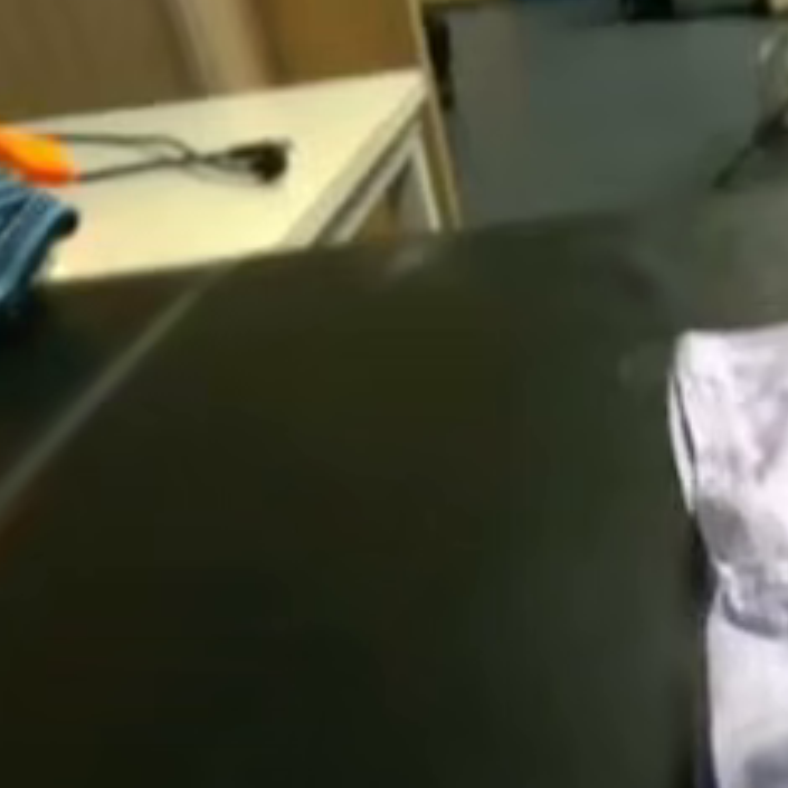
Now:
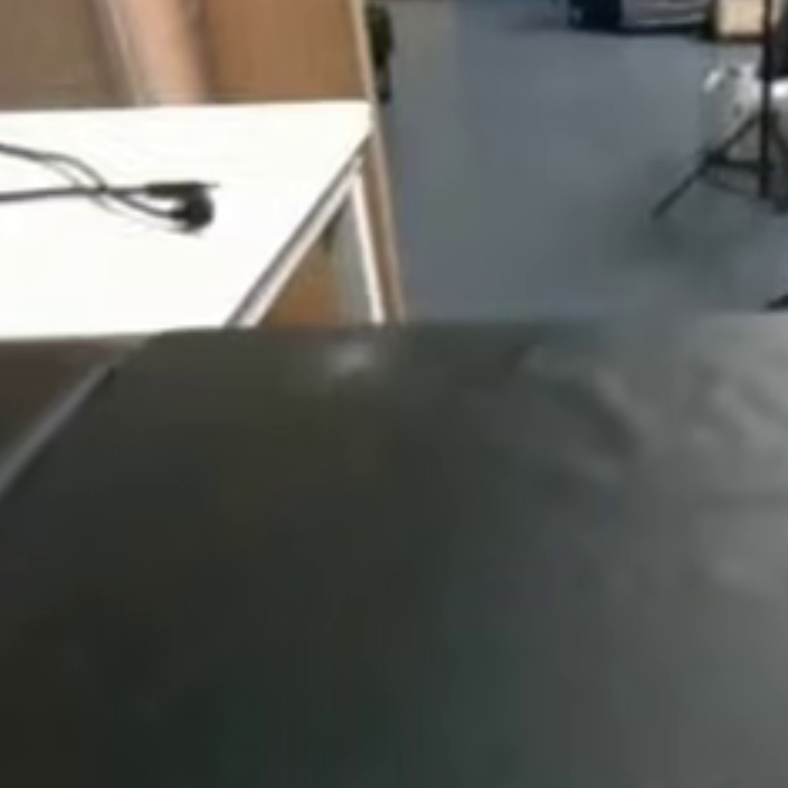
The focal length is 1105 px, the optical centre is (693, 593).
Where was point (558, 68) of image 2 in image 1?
[613, 57]
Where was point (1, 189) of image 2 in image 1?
[94, 169]
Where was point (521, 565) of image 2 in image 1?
[567, 393]
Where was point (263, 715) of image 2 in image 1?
[348, 512]
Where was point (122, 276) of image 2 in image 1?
[208, 230]
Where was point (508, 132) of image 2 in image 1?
[567, 122]
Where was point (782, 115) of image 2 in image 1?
out of view
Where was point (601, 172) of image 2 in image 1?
[660, 151]
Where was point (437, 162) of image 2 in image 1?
[501, 157]
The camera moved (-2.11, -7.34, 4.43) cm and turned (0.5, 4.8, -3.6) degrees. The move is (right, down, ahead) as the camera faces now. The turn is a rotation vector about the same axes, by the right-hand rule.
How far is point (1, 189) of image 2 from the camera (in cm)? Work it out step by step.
Match in image 1: (94, 169)
Lens distortion: too large to triangulate
Depth by eye ≈ 82.6 cm
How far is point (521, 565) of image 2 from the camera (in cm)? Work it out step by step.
Match in image 1: (567, 393)
Lens distortion: small
With the camera's turn undone = (567, 393) rotated by (-0.5, -4.8, 3.6) degrees = (485, 390)
Parallax in y = 390 − 565 = -175 px
Pixels from centre = 390 − 593 = -203 px
Depth = (focal length × move down − pixels from centre × move ahead) ÷ parallax = (1105 × (-7.34) − (-203) × 4.43) ÷ (-175) = (-8110.7 − (-899.29)) ÷ (-175) = -7211.41 ÷ (-175) = 41.2 cm
